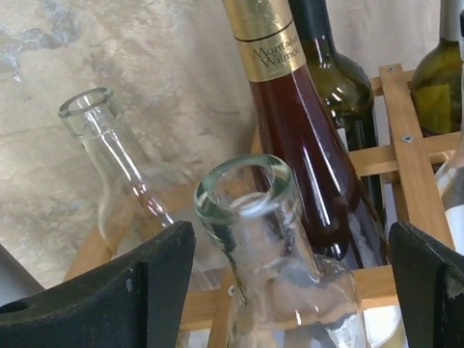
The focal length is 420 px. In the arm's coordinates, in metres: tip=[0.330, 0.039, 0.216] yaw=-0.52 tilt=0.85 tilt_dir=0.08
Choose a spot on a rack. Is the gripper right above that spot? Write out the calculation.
Rack: pixel (400, 161)
Spot straight below the gripper: (132, 136)
Error right in the image ≈ 0.130 m
Error up in the image ≈ -0.024 m
Image right, in the arm's axes = (cos(yaw), sin(yaw)) = (cos(-0.52), sin(-0.52)) = (0.868, -0.497)
Image up, in the arm's axes = (-sin(yaw), cos(yaw)) = (0.497, 0.868)
Move = error right · image right + error up · image up = 0.130 · (0.868, -0.497) + (-0.024) · (0.497, 0.868) = (0.101, -0.085) m
New position = tip + move = (0.330, 0.039) + (0.101, -0.085) = (0.431, -0.046) m
Distance to move = √(0.101² + (-0.085)²) = 0.132 m
Lined up (within 0.02 m)? 0.132 ≥ 0.02, so no
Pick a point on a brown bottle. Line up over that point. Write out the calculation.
Brown bottle: pixel (298, 132)
Spot straight below the gripper: (132, 136)
Error right in the image ≈ 0.055 m
Error up in the image ≈ 0.008 m
Image right, in the arm's axes = (cos(yaw), sin(yaw)) = (cos(-0.52), sin(-0.52)) = (0.868, -0.497)
Image up, in the arm's axes = (-sin(yaw), cos(yaw)) = (0.497, 0.868)
Move = error right · image right + error up · image up = 0.055 · (0.868, -0.497) + 0.008 · (0.497, 0.868) = (0.052, -0.020) m
New position = tip + move = (0.330, 0.039) + (0.052, -0.020) = (0.382, 0.019) m
Distance to move = √(0.052² + (-0.020)²) = 0.056 m
Lined up before the move (within 0.02 m)? 0.056 ≥ 0.02, so no
